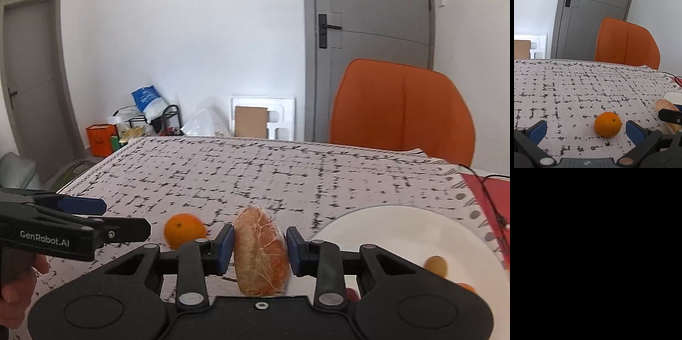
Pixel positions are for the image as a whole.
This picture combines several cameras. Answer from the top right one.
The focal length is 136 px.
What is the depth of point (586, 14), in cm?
139.8
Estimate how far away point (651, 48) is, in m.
0.768
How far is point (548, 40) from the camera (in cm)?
146.8
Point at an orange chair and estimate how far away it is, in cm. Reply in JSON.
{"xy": [626, 42], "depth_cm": 74.5}
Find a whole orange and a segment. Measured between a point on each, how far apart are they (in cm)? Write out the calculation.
Whole orange: at (607, 124), depth ≈ 19.1 cm
Segment: at (665, 106), depth ≈ 18.2 cm
Gap across the image ≈ 9.4 cm
Depth gap = 19.1 − 18.2 = 0.9 cm
Straight-line distance = √(gap across the image² + depth gap²) = √(9.4² + 0.9²) = 9.4 cm
